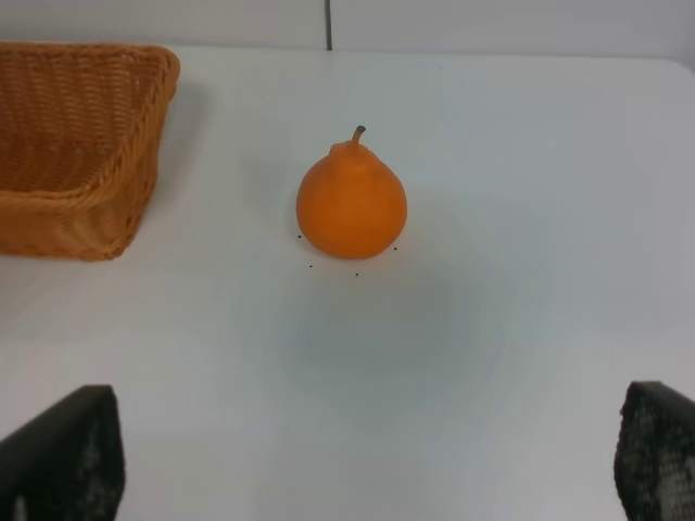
Locate a can and estimate the distance from the camera (mm). I can't answer that: there isn't a can in the photo.
Quick one: depth of the orange located at [353, 202]? Reply in plain English. Roughly 464 millimetres from the viewpoint.
